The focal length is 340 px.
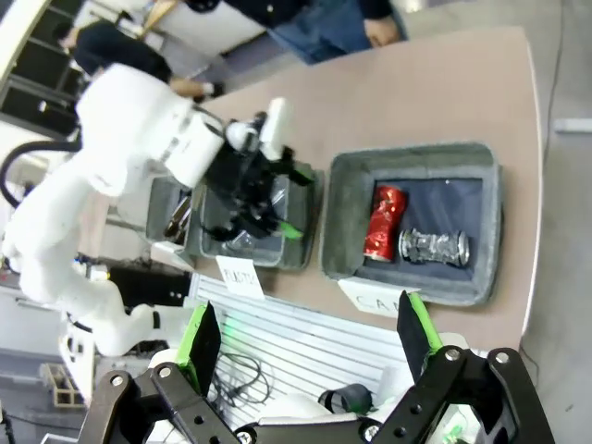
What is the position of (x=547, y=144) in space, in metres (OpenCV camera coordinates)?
(1.077, -0.362, 1.129)

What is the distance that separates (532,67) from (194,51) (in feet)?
10.874

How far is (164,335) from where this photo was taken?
972 mm

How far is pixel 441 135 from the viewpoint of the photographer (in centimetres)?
55.4

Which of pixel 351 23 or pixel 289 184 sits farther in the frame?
pixel 351 23

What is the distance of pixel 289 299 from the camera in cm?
70.5

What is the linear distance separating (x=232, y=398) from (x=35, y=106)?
20.433 feet

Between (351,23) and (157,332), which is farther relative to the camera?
(157,332)

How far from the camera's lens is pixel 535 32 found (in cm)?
117.7

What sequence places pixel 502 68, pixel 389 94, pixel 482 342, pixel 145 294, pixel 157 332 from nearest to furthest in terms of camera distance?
1. pixel 482 342
2. pixel 502 68
3. pixel 389 94
4. pixel 157 332
5. pixel 145 294

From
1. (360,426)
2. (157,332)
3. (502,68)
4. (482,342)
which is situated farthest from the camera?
(157,332)

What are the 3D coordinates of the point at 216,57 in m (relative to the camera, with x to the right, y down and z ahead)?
(-0.831, -1.788, 3.138)

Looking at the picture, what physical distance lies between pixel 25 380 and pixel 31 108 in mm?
4487

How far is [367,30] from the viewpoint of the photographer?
755 mm

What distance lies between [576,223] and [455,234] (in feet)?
3.342

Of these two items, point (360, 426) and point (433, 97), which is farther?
point (433, 97)

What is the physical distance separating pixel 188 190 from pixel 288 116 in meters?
0.719

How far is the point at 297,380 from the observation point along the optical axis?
811mm

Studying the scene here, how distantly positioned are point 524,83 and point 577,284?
39.03 inches

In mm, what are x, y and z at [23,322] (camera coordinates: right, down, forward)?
(-4344, 1485, 3935)

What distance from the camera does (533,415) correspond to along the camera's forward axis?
0.071m

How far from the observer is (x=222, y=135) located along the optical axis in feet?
1.217

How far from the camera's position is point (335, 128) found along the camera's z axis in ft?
2.373
